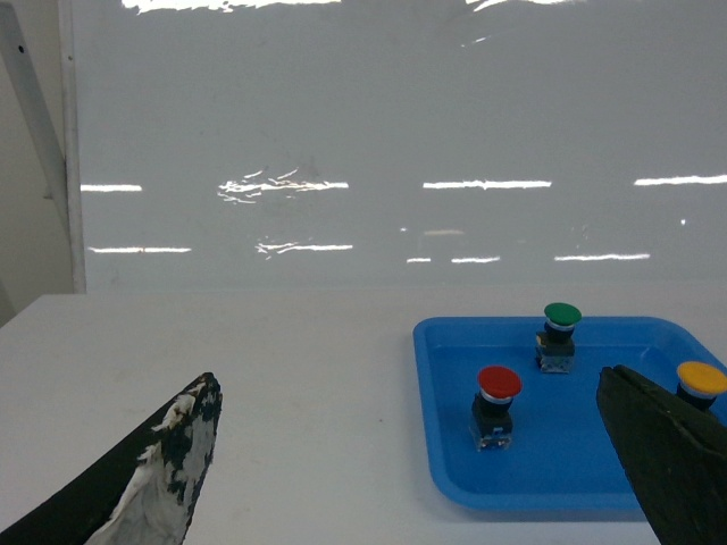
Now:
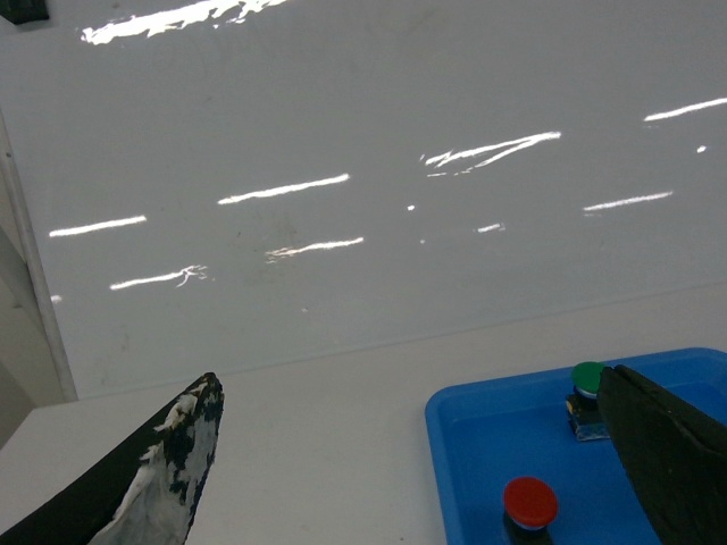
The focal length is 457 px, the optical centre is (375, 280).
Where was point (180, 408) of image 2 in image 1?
on the gripper
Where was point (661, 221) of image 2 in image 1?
[636, 222]
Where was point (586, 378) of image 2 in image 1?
[558, 313]
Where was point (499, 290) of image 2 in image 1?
[488, 257]
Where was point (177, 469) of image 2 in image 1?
on the gripper
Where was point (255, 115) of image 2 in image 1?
[301, 64]
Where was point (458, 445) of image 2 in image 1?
[438, 363]
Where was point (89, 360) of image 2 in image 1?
[104, 259]
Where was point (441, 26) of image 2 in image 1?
[476, 19]
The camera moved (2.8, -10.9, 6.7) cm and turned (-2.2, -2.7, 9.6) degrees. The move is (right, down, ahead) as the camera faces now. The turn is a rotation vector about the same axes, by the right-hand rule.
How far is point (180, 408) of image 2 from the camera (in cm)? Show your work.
Same point in image 1: it moves with the camera, so can't triangulate
Depth ≈ 8.2 cm
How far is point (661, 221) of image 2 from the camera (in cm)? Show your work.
Same point in image 1: (636, 222)
Lens distortion: small
Corrected for the turn = (636, 222) rotated by (2.2, 2.7, -9.6) degrees = (652, 156)
Parallax in y = 156 − 221 = -65 px
Pixels from centre = 156 − 280 = -124 px
Depth = (focal length × move down − pixels from centre × move ahead) / parallax = (457 × (-10.9) − (-124) × 6.7) / (-65) = (-4981.3 − (-830.8)) / (-65) = -4150.5 / (-65) = 63.9 cm
